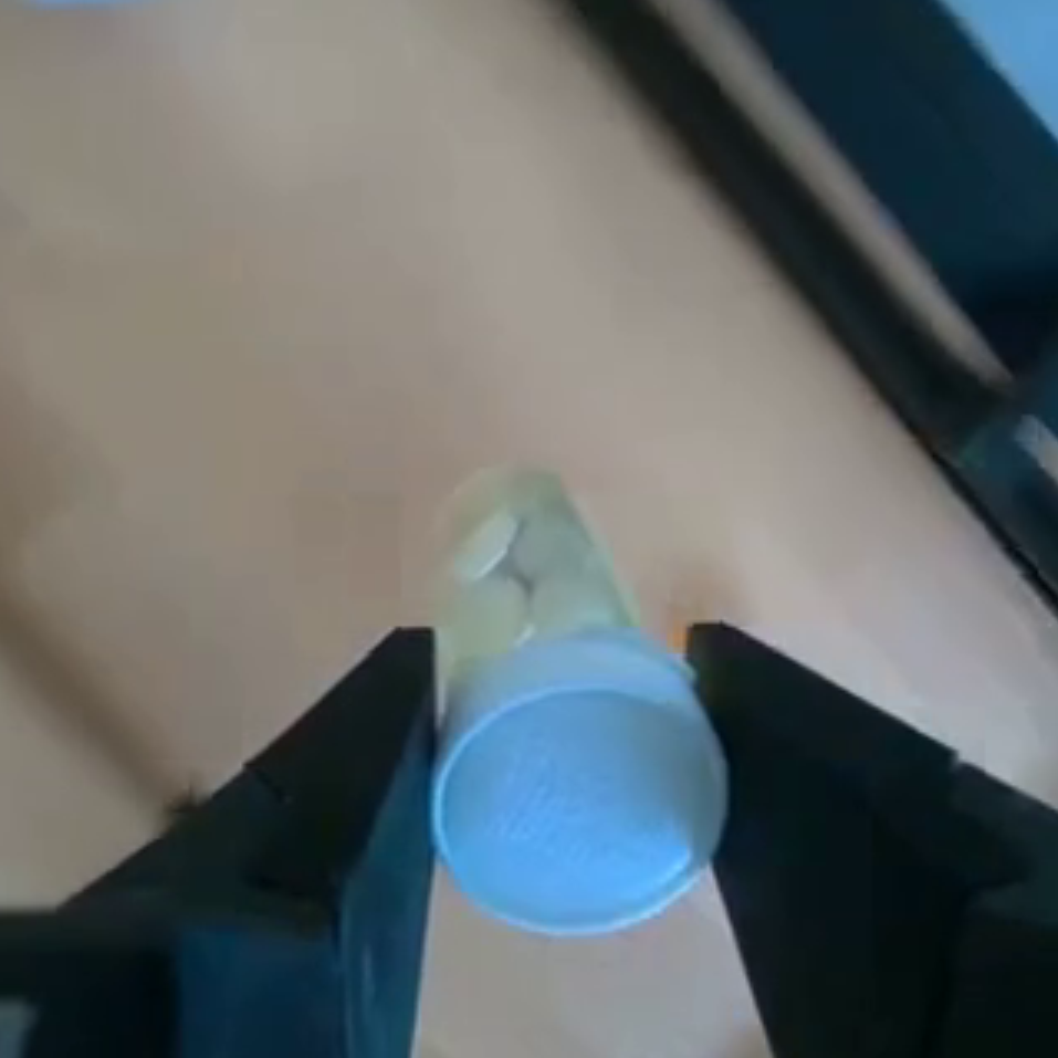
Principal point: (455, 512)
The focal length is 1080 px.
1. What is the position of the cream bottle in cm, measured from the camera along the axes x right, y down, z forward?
(0.9, 0.8, 11.9)
